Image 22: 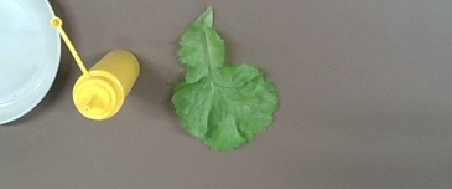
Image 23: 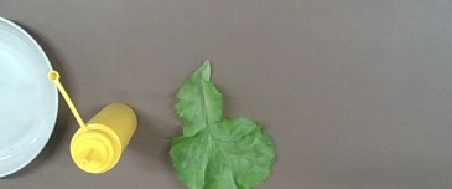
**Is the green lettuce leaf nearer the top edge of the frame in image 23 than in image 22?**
no

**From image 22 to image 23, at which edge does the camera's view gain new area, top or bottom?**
top

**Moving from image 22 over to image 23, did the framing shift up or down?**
up

